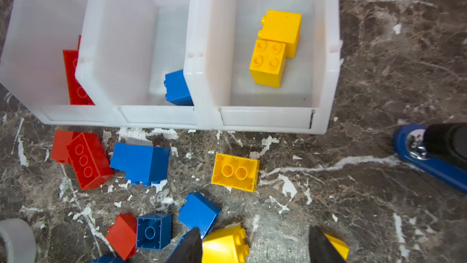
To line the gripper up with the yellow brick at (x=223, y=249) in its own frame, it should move 2.9 cm left and 9.7 cm down.
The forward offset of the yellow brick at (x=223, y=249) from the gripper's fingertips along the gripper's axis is 5.7 cm.
